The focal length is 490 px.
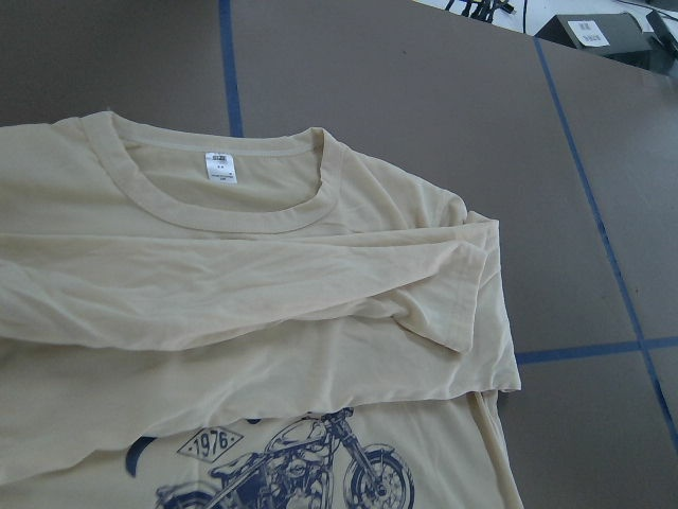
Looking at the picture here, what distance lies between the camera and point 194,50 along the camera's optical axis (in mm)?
397

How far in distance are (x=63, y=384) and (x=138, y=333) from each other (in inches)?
1.83

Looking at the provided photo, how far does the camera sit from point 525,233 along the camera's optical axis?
48.5 centimetres

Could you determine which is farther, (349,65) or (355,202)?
(349,65)

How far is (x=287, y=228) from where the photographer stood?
1.217ft

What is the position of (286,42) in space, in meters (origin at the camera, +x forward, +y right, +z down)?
(0.443, -0.048, -0.193)

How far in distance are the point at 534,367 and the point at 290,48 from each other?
35.4cm

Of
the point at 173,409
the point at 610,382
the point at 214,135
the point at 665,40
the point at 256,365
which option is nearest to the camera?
the point at 173,409

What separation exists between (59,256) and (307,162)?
0.193m

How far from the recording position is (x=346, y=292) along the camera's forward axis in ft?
1.143

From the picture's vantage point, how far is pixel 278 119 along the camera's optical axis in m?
0.407

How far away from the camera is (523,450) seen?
0.388 metres

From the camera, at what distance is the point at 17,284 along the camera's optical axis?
26.7 cm

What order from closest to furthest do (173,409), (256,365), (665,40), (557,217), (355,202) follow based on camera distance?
1. (173,409)
2. (256,365)
3. (355,202)
4. (557,217)
5. (665,40)

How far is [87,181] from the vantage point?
0.312 m

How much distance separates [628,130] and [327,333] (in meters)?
0.539

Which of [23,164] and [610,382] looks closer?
[23,164]

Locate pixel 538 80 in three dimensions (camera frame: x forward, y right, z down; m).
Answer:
(0.599, 0.242, -0.215)

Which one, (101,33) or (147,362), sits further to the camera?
(101,33)

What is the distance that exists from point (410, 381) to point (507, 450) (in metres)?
0.105

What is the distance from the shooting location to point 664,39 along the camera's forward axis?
3.063ft

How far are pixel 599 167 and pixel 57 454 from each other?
59.9 centimetres

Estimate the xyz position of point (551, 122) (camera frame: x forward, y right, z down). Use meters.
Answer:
(0.577, 0.248, -0.158)
